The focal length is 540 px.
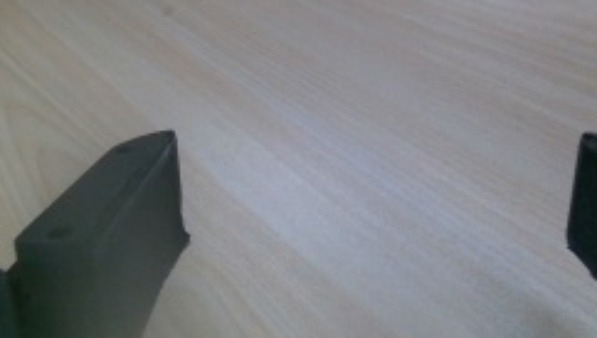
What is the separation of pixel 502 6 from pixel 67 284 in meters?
0.173

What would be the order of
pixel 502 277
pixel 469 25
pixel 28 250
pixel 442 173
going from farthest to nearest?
pixel 469 25
pixel 442 173
pixel 502 277
pixel 28 250

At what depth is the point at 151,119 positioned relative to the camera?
21.3 cm

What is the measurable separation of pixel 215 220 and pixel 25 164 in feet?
0.312

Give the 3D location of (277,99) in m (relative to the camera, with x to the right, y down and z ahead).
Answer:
(-0.007, -0.026, 0.198)

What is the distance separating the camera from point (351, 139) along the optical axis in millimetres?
179

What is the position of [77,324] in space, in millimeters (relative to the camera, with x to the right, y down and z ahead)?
(-28, 20, 71)

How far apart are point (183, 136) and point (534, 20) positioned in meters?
0.133

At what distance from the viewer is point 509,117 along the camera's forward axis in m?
0.164

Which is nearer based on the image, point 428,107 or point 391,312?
point 391,312

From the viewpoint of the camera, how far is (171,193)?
0.328ft

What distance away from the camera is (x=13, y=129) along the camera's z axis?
0.236 meters

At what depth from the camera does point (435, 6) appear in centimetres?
19.8

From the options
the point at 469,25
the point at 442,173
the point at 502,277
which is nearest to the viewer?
the point at 502,277

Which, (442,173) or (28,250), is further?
(442,173)

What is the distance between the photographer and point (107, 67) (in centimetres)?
23.9

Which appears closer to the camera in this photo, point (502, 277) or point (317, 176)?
point (502, 277)

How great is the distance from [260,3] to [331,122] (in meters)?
0.077

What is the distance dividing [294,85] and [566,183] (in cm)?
9.9

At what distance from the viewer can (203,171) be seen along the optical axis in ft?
0.627

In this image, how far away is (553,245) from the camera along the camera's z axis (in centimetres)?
14.0

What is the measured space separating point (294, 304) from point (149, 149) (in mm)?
78

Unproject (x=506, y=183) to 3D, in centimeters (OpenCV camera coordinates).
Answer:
(6.1, 0.4, 15.3)
